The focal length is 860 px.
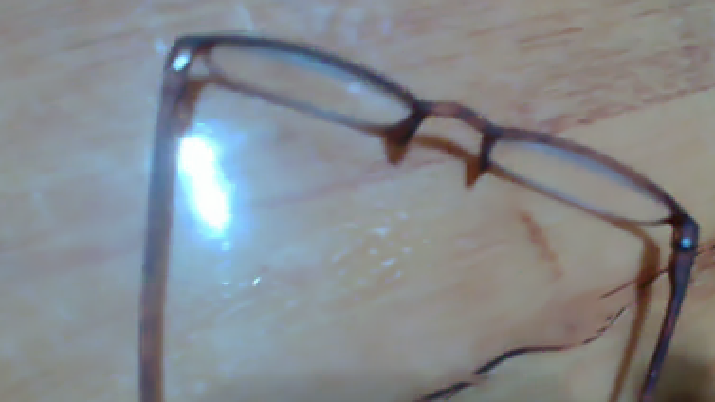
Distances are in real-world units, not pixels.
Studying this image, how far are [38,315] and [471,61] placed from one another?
12.4cm

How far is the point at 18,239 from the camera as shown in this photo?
0.206 meters

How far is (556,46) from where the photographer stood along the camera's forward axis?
0.757 feet

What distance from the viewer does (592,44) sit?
232 millimetres

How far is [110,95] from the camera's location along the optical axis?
21.3cm

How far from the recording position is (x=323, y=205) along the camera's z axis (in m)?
0.217

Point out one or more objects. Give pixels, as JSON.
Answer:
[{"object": "glasses", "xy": [420, 110]}]

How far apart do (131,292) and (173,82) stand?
0.052 metres

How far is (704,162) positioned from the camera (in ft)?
0.764

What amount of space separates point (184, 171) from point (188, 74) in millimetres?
24

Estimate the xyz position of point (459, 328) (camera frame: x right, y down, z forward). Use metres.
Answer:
(0.026, 0.033, 0.218)

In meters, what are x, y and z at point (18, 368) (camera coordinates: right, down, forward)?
(-0.079, 0.039, 0.203)

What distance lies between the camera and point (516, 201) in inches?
8.82

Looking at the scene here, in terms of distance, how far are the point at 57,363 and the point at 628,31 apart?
17.0 cm

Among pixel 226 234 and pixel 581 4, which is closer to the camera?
pixel 226 234

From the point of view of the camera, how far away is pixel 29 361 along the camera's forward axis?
20.3 cm

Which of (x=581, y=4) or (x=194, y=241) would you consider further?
(x=581, y=4)
